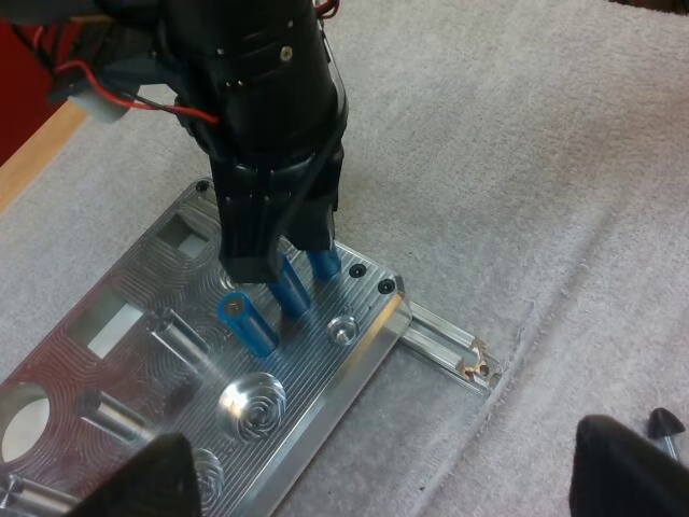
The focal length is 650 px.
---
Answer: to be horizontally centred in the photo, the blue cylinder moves right.
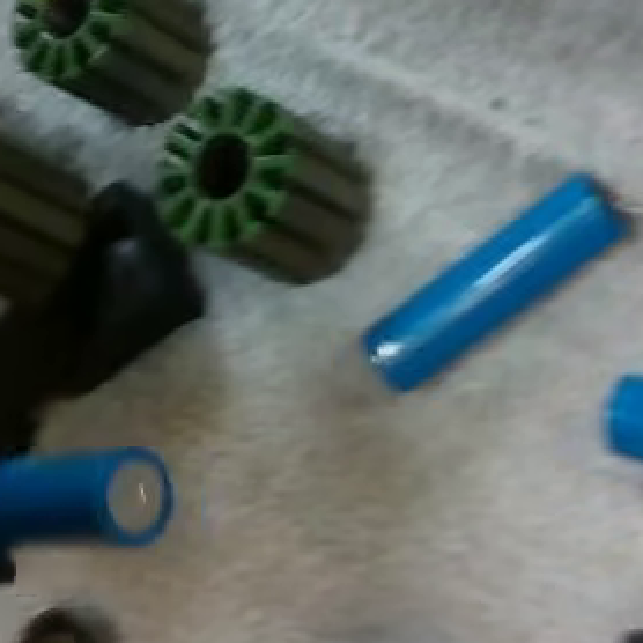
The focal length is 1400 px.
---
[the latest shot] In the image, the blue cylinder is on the right.
